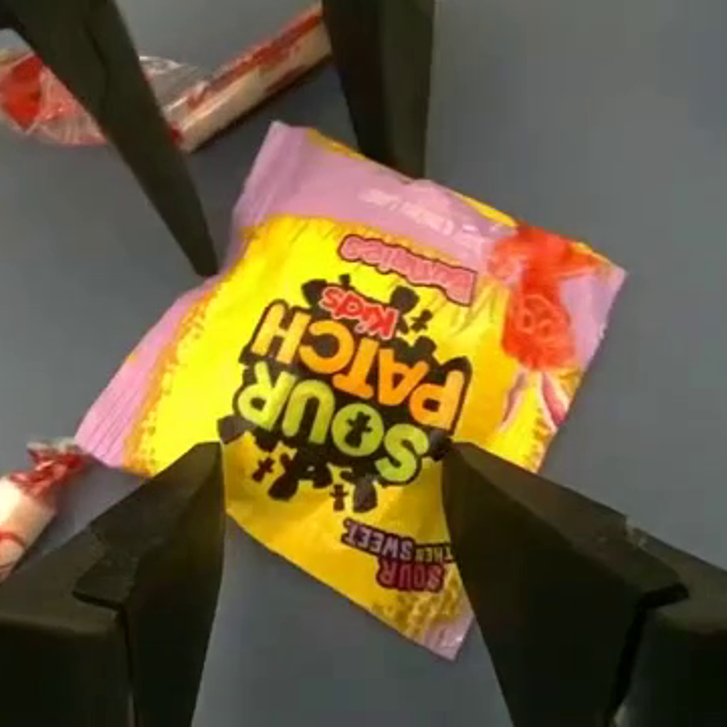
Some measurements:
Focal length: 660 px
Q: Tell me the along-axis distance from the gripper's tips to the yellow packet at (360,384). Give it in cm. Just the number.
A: 0.5
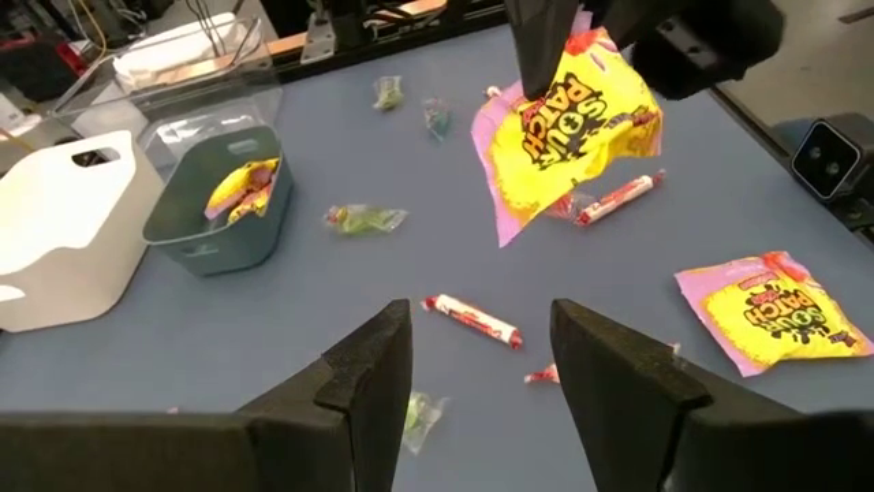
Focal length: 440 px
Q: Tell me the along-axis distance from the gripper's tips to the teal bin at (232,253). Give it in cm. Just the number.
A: 26.1
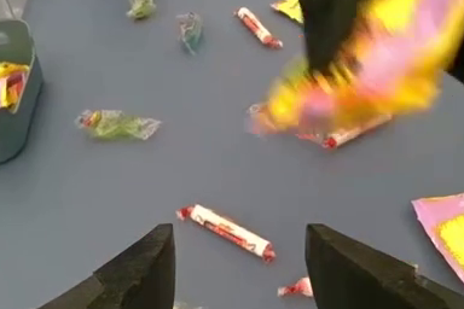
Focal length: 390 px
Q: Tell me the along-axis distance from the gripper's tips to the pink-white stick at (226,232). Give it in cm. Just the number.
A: 16.0
